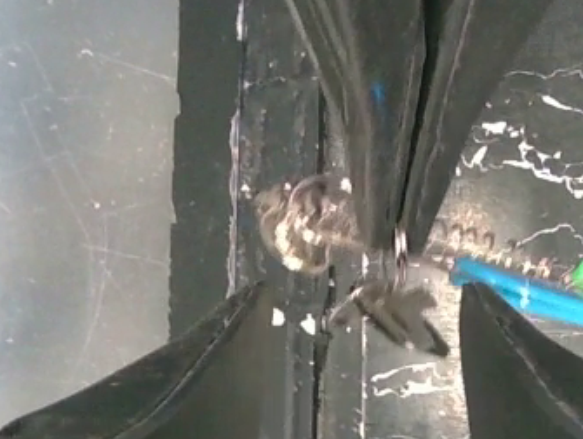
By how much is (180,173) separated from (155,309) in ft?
0.339

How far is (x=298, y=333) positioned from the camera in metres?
0.476

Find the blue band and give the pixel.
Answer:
[571,302]

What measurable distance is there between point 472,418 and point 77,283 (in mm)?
484

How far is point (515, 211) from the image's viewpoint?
16.02 inches

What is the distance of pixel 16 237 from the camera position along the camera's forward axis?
600mm

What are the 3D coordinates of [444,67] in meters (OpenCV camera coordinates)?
(0.027, -0.027, 0.119)

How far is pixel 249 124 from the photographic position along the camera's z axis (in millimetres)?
501

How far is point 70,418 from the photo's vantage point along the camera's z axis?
0.257 ft

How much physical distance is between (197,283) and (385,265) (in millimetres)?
367

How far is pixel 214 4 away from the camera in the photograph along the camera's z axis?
1.703 ft

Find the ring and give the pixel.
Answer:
(399, 246)

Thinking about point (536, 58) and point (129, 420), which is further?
point (536, 58)

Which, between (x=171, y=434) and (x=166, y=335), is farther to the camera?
(x=166, y=335)

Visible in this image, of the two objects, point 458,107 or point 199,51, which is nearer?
point 458,107

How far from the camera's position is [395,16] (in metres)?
0.111

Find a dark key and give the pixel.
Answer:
(402, 310)

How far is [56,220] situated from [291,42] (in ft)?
0.807

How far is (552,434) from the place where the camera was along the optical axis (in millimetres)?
72

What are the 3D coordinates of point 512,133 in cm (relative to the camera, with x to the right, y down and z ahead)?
(13.7, -5.4, 41.1)
